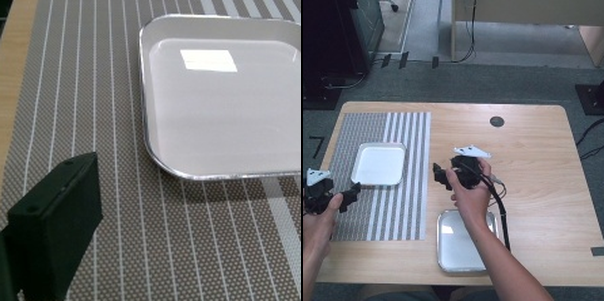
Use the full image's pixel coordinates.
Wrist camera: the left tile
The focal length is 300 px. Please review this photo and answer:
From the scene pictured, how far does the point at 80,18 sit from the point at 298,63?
192mm

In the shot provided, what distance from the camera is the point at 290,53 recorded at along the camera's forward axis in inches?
9.75

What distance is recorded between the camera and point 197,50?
0.801ft

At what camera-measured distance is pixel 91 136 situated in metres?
0.195

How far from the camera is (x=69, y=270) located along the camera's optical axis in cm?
7.9

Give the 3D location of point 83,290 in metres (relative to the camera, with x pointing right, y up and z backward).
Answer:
(-0.032, -0.068, -0.145)

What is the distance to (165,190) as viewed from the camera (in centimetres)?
17.4

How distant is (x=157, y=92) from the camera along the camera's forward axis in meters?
0.217

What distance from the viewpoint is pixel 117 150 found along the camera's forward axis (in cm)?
18.9

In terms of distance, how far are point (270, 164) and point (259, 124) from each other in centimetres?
3.4

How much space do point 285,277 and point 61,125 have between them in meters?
0.162

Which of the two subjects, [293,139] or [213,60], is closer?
[293,139]

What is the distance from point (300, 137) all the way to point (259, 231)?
0.079 m

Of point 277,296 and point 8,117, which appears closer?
point 277,296

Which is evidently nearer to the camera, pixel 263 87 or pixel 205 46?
pixel 263 87

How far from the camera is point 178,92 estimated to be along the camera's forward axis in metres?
0.217

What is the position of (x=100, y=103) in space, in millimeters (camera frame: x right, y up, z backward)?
(-34, 32, -210)
